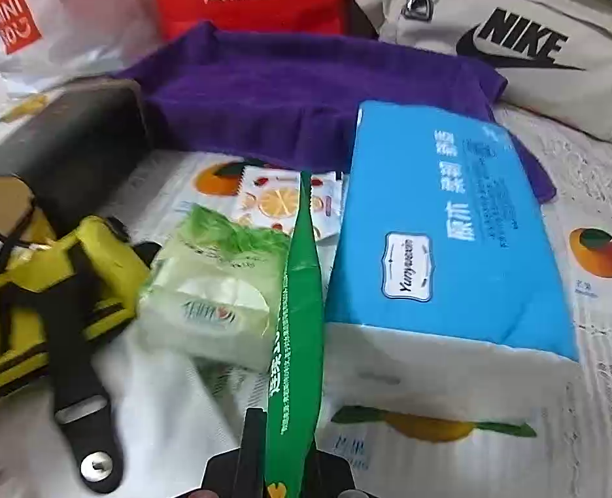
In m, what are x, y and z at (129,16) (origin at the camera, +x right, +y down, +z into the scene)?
(-0.216, -0.313, 0.424)

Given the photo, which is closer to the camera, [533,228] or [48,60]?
[533,228]

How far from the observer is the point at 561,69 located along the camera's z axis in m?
0.327

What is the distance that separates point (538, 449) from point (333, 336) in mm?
105

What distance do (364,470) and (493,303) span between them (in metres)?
0.075

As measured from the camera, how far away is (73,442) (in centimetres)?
11.7

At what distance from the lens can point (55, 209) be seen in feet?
0.662

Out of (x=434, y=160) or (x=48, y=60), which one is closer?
(x=434, y=160)

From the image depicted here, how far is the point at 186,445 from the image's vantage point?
0.121 metres

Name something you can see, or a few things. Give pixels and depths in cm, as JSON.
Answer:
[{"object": "white cloth", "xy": [165, 436], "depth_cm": 12.1}, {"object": "pale green tissue pack", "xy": [211, 292], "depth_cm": 14.6}, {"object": "black strap", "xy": [48, 305], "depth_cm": 14.7}, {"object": "blue tissue pack", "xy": [446, 240], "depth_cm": 13.4}, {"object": "flat green packet", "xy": [296, 332], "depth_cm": 9.3}, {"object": "purple towel", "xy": [303, 89], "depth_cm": 35.6}]

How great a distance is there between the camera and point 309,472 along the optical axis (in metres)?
0.081

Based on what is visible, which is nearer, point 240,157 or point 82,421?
point 82,421

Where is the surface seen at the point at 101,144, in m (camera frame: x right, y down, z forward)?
(-0.129, -0.072, 0.231)

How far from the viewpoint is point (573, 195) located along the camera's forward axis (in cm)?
26.1

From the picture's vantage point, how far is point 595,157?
31.7 centimetres

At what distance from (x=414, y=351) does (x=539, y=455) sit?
8.4 centimetres

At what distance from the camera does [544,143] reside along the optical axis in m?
0.317

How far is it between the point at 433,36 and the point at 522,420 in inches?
14.81
